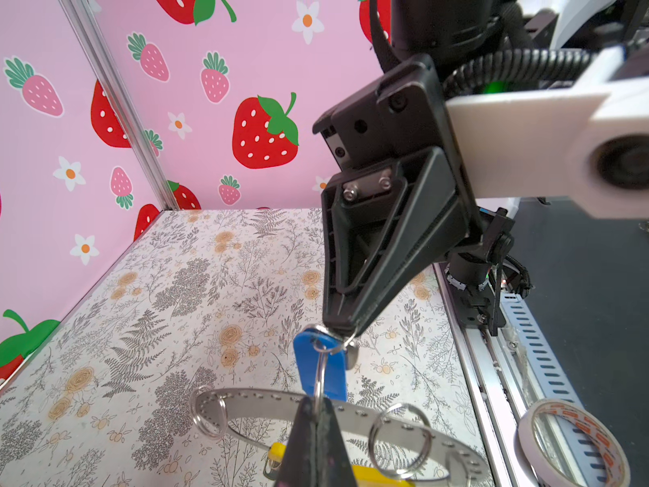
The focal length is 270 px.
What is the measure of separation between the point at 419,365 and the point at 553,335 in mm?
217

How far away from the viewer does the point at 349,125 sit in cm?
14.3

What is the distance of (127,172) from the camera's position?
70.5 cm

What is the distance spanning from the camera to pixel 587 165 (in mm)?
97

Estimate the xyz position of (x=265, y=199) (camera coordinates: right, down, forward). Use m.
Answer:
(-0.178, -0.120, 0.814)

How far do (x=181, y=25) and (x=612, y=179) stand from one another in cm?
74.7

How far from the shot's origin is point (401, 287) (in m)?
0.116

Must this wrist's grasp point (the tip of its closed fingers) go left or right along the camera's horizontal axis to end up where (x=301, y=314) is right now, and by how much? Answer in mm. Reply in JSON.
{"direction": "left", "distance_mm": 38}

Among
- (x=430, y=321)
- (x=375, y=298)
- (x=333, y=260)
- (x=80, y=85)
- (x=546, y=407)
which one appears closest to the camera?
(x=375, y=298)

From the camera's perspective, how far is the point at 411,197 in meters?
0.115

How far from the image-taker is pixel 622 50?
0.102 meters

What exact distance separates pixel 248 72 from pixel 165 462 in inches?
26.85

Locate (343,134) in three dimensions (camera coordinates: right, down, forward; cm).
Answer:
(1.0, -5.4, 14.8)

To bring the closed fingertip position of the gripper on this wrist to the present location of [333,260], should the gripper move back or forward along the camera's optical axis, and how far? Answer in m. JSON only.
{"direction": "forward", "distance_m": 0.038}

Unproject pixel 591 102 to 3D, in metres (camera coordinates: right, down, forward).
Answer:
(0.086, -0.042, 0.092)

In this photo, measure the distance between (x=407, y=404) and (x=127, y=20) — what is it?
33.82 inches

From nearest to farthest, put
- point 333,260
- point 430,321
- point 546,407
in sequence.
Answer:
point 333,260, point 546,407, point 430,321

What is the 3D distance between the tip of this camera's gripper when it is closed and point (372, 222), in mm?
87

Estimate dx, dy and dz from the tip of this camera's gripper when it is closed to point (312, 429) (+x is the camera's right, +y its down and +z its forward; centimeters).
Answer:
(0.0, -0.6, -1.6)

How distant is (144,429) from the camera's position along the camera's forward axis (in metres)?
0.355

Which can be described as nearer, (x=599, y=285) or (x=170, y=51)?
(x=599, y=285)

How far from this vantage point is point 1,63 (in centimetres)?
45.8

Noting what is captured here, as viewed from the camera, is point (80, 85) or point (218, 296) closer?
point (218, 296)

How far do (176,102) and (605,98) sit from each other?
791 millimetres

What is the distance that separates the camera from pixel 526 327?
0.436 m

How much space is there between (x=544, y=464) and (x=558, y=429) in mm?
62

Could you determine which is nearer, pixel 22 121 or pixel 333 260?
pixel 333 260
